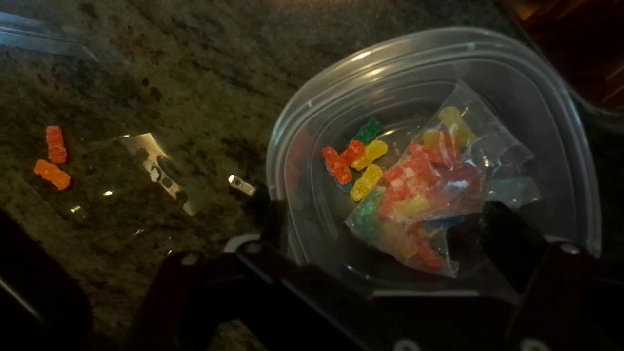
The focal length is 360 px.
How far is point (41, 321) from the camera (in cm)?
27.8
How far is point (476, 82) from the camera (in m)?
0.20
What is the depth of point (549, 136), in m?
0.18
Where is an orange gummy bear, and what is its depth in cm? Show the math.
Pixel: (46, 169)
Endpoints: (36, 163), (69, 185)
Span in the image = √((69 − 36)² + (185 − 163)²) = 40 px
True span ≈ 3.0 cm
Distance from the camera = focal length × true span / span in the image = 360 × 3.0 / 40 = 27.0 cm
